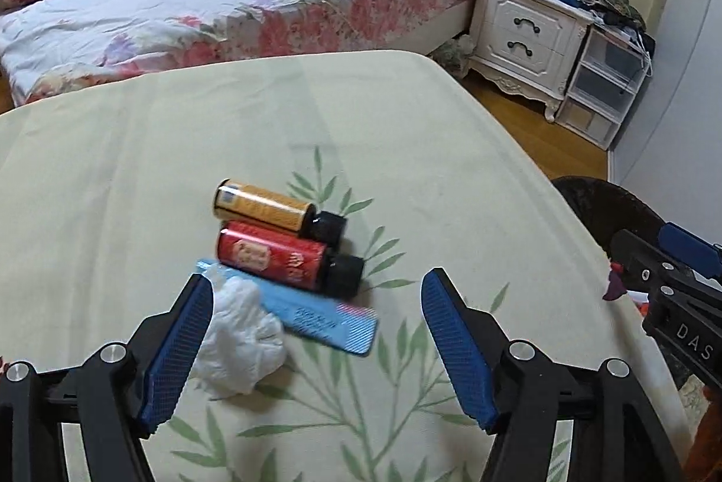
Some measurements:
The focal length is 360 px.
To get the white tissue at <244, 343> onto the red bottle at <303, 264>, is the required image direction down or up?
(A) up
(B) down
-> A
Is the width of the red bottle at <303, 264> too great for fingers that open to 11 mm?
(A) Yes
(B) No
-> A
